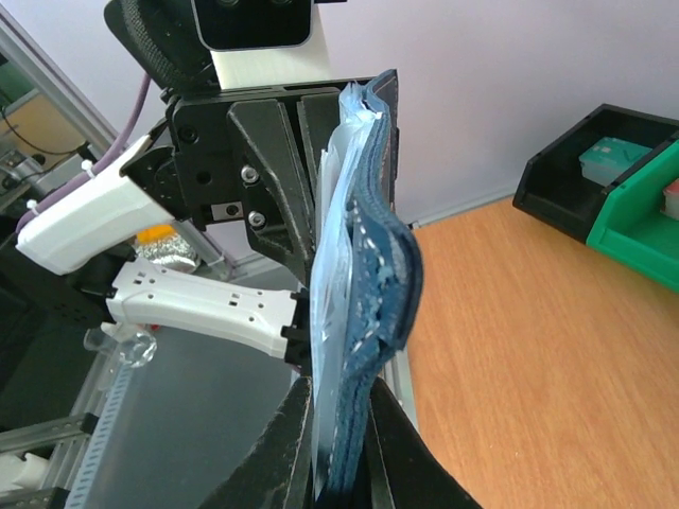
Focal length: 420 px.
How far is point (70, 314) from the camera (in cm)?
43.8
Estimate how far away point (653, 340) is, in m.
0.43
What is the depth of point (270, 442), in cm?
6.3
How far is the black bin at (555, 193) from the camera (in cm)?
54.9
